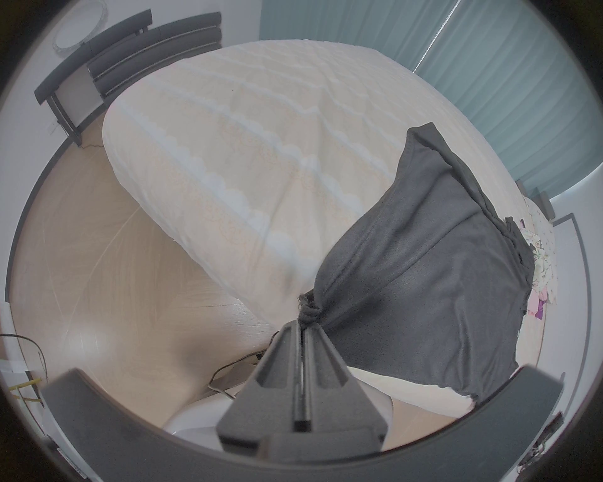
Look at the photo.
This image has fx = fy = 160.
[request] How far back is the point at [367, 119] relative to the point at [261, 236], as seen by the camera (mm)?
[reply] 78
[request] What's the z-distance of the point at [388, 144] from the camera (mm)?
[reply] 192
[request] Can you tell if the point at [389, 105] is more than 100 millimetres away from the camera?
[reply] yes
[request] Could you estimate how far the point at [219, 152] is from the camera (mm)?
[reply] 136
[request] What distance separates the point at [371, 371] from the camera (mm)?
[reply] 117
[request] Judging from the image, how far is the point at [218, 201] from the point at [388, 144] (mm)?
[reply] 227
